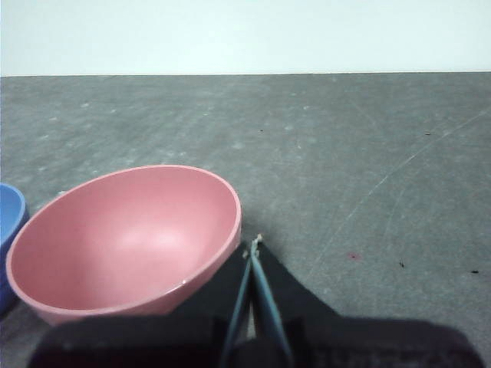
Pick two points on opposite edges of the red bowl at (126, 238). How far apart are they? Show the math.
True span: about 14.5 cm
Edge pixels: (8, 253), (240, 231)
Span in the image = sqrt((240 - 8)^2 + (253 - 231)^2) = 233 px
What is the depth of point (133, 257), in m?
0.30
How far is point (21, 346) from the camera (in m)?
0.25
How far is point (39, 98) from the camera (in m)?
0.74
